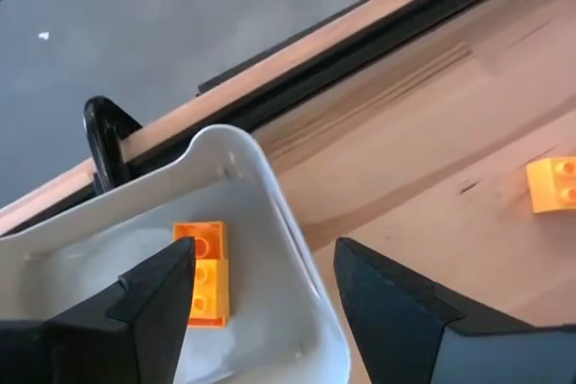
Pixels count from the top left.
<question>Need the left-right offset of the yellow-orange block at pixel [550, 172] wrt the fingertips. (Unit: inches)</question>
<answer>Right 7.0 inches</answer>
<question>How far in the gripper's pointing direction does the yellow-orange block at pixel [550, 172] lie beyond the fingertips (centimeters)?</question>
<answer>~10.4 centimeters</answer>
